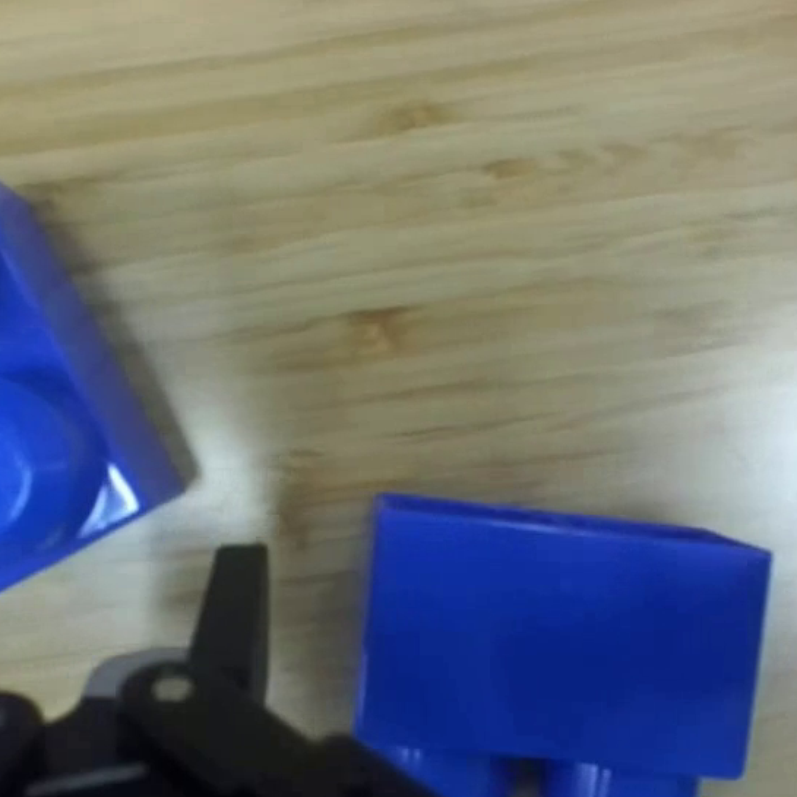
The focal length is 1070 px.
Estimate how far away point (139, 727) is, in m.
0.11
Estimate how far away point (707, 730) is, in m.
0.17
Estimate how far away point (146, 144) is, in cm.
19.6
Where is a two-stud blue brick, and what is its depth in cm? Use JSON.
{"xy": [565, 645], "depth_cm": 16.7}
